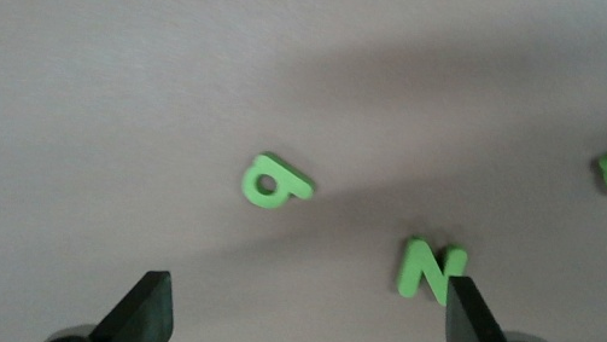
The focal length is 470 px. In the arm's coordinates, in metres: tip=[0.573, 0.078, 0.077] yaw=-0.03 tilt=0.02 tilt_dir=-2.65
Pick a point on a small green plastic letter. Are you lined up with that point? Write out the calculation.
Small green plastic letter: at (293, 183)
Where the gripper would land: (322, 226)
Offset right in the picture ≈ -0.014 m
Offset up in the picture ≈ 0.025 m
Picture right, in the arm's axes = (cos(yaw), sin(yaw)) = (cos(-0.03), sin(-0.03)) = (1.000, -0.030)
Picture up, in the arm's axes = (-sin(yaw), cos(yaw)) = (0.030, 1.000)
Move = offset right × picture right + offset up × picture up = -0.014 × (1.000, -0.030) + 0.025 × (0.030, 1.000) = (-0.013, 0.025) m
Goal = tip + move = (0.573, 0.078) + (-0.013, 0.025) = (0.560, 0.103) m
Distance to move = √((-0.013)² + 0.025²) = 0.028 m
Lined up (within 0.02 m)? 0.028 ≥ 0.02, so no
